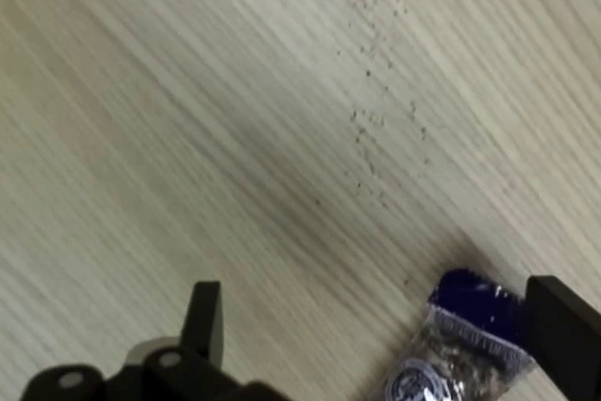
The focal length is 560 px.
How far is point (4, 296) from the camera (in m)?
0.21
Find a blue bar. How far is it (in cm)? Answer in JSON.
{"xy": [446, 366], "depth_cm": 18.5}
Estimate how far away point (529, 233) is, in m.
0.19
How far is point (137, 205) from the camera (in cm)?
20.1
